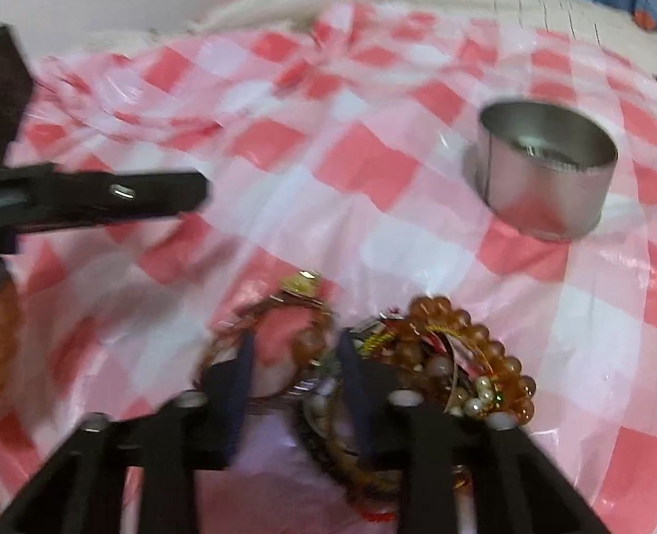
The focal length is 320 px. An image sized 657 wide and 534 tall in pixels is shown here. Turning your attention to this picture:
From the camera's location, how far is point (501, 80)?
27.6 centimetres

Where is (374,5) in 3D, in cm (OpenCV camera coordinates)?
(9.3, -45.1, 42.0)

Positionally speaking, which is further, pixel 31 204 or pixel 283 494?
pixel 283 494

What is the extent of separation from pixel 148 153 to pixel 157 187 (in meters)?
0.240

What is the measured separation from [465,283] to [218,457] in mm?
136

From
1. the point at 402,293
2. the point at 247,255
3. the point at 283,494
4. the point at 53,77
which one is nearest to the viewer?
the point at 283,494

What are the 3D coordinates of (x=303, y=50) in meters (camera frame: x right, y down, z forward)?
(-0.029, -0.307, 0.383)

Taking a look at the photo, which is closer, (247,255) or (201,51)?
(247,255)

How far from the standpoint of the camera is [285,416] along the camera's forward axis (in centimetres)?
12.7

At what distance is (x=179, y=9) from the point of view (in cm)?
48.9

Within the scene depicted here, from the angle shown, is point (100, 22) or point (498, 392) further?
point (100, 22)

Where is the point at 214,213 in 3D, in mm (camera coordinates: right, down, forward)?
(-79, -37, 212)

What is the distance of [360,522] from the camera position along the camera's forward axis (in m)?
0.096

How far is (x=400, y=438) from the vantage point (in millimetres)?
71

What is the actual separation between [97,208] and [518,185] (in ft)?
0.655

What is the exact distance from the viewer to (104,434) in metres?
0.057

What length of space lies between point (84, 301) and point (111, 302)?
0.031 meters

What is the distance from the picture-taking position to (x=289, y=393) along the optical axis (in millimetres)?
132

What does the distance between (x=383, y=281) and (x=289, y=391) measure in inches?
2.77

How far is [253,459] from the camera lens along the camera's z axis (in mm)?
117

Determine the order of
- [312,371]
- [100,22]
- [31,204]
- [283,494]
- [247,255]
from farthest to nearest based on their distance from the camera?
1. [100,22]
2. [247,255]
3. [312,371]
4. [283,494]
5. [31,204]

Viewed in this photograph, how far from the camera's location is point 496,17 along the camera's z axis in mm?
420

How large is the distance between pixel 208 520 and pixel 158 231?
0.205 meters
